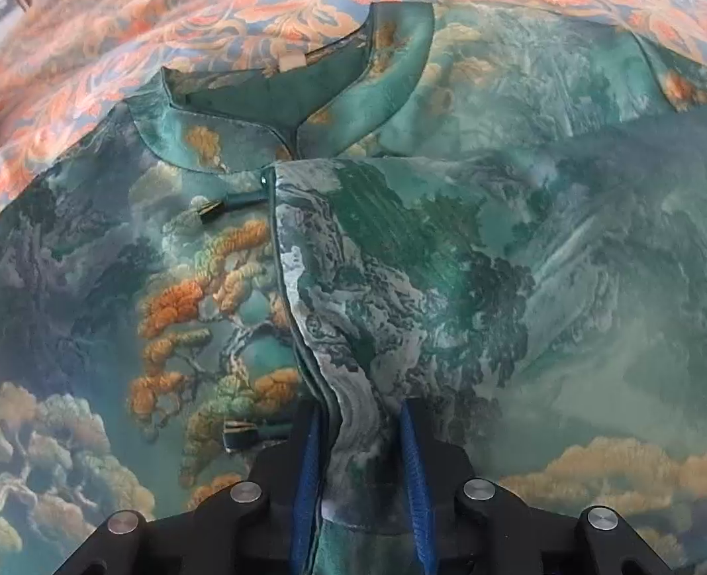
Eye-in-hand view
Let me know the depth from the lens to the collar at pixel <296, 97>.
0.178 m
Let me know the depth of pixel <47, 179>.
0.175 m
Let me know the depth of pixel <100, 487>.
0.104 m
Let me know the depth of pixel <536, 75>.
0.158 m
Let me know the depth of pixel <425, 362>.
0.109 m
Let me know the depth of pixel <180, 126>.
0.172 m
